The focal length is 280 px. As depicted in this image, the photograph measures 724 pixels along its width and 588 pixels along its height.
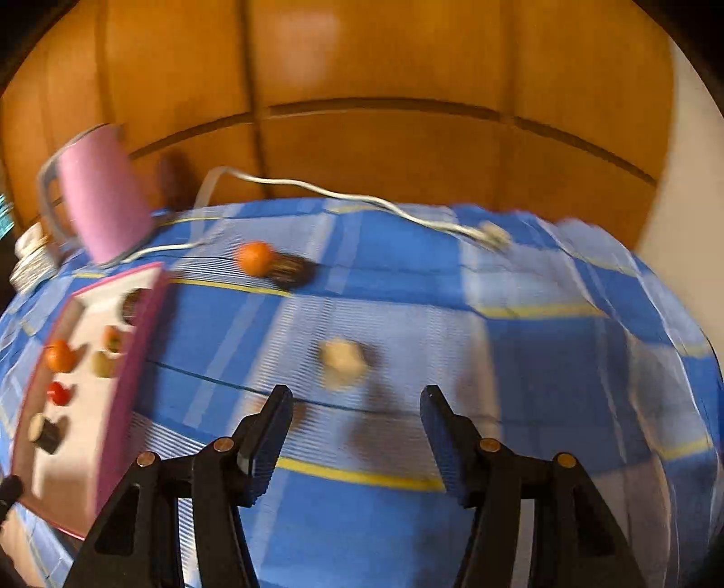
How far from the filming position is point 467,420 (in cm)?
8.5

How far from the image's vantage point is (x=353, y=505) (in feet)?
0.447

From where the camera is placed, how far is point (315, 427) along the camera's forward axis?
174 millimetres

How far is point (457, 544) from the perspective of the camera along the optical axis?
0.113 meters

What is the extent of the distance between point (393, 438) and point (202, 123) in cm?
53.1

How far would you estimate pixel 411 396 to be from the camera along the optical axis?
0.621 feet

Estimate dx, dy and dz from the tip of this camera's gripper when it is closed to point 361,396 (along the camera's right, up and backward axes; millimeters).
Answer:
(3, -20, -61)

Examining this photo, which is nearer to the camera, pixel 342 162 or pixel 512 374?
pixel 512 374

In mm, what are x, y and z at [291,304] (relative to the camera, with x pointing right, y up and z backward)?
(-61, 11, -257)

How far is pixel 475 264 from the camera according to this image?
0.861 feet

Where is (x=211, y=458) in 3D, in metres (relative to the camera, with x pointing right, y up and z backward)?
(-0.042, -0.041, -0.065)

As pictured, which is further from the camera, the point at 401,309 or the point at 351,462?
the point at 401,309

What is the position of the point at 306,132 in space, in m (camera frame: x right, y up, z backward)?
(-0.077, 0.282, -0.357)

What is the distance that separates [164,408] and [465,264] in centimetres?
30.8

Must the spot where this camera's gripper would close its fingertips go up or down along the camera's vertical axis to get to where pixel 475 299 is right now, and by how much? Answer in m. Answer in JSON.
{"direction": "up", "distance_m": 0.052}

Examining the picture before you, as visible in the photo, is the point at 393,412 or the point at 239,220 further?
the point at 239,220

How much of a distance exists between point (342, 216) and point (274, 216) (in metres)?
0.106

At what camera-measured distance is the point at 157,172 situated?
1.327ft

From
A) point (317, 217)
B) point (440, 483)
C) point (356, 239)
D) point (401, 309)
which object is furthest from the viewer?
point (317, 217)

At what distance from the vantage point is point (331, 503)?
0.138 meters

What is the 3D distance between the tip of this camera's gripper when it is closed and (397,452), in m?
0.064

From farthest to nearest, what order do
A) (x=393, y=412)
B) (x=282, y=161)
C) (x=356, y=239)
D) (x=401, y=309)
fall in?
1. (x=282, y=161)
2. (x=356, y=239)
3. (x=401, y=309)
4. (x=393, y=412)

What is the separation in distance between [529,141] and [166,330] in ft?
1.756

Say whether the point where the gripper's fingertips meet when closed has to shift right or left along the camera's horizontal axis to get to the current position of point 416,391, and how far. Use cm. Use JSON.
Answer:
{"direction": "right", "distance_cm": 4.3}

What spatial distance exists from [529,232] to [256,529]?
466 millimetres

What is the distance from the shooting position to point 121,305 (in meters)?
0.223

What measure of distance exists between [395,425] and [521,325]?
0.153 m
